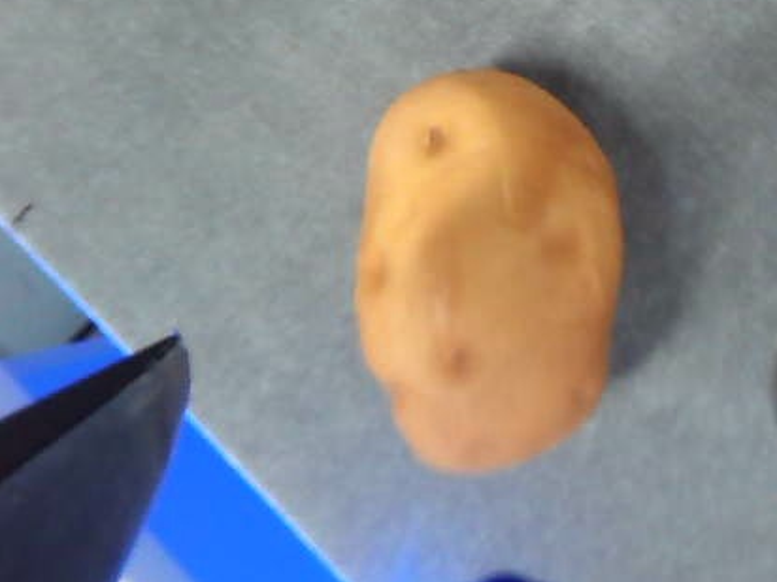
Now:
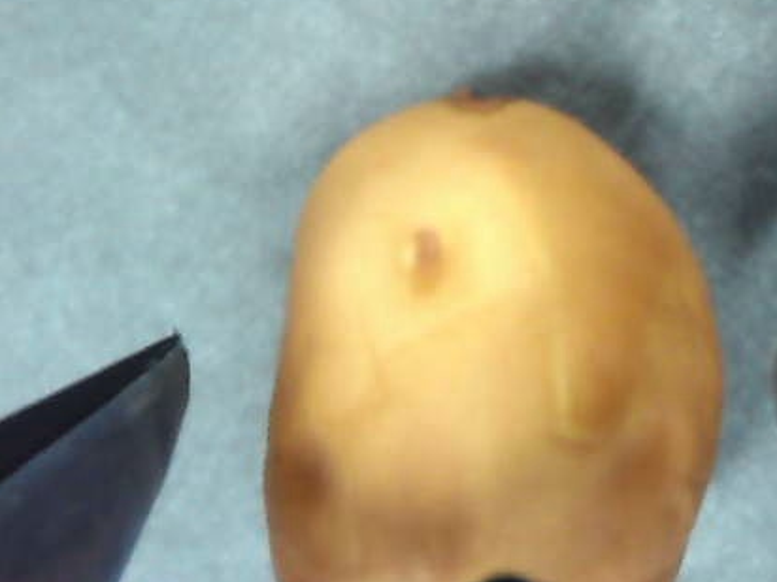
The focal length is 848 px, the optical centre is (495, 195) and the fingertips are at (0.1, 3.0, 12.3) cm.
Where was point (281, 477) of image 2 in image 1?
[365, 280]
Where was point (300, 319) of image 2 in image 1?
[372, 188]
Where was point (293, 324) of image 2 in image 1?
[369, 194]
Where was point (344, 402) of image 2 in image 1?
[394, 223]
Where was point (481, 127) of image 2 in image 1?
[466, 78]
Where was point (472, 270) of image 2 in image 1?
[458, 143]
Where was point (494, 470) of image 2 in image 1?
[472, 241]
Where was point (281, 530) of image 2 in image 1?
[365, 311]
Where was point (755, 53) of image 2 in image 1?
[639, 41]
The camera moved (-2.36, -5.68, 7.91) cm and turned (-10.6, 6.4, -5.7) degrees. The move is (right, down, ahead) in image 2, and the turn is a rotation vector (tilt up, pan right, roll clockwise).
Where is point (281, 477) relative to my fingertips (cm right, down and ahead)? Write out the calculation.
Match in image 1: (365, 280)
Lens distortion: small
With the camera's turn undone = (365, 280) rotated by (10.6, -6.4, 5.7) degrees = (266, 104)
Shift in y = 104 - 477 = -373 px
Pixels from centre = 104 - 195 = -91 px
Depth = (focal length * move down - pixels from centre * move ahead) / shift = (848 * (-5.68) - (-91) * 7.91) / (-373) = (-4816.64 - (-719.81)) / (-373) = -4096.83 / (-373) = 11.0 cm
Right of the camera = (x - centre x) * depth / focal length = (281 - 495) * 11.0 / 848 = -2.8 cm
Down from the camera = (y - centre y) * depth / focal length = (477 - 195) * 11.0 / 848 = 3.7 cm
Offset = (right, down, depth) - fingertips = (-2.8, 3.7, 11.0) - (0.1, 3.0, 12.3) = (-2.9, 0.7, -1.3) cm
Between the fingers? maybe
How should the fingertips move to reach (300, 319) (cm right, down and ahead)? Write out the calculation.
Match in image 1: (372, 188)
Lens distortion: small
With the camera's turn undone = (372, 188) rotated by (10.6, -6.4, 5.7) degrees = (279, 9)
Shift in y = 9 - 319 = -310 px
Pixels from centre = 9 - 195 = -186 px
Depth = (focal length * move down - pixels from centre * move ahead) / shift = (848 * (-5.68) - (-186) * 7.91) / (-310) = (-4816.64 - (-1471.26)) / (-310) = -3345.38 / (-310) = 10.8 cm
Right of the camera = (x - centre x) * depth / focal length = (300 - 495) * 10.8 / 848 = -2.5 cm
Down from the camera = (y - centre y) * depth / focal length = (319 - 195) * 10.8 / 848 = 1.6 cm
Offset = (right, down, depth) - fingertips = (-2.5, 1.6, 10.8) - (0.1, 3.0, 12.3) = (-2.6, -1.4, -1.5) cm
Between the fingers? maybe
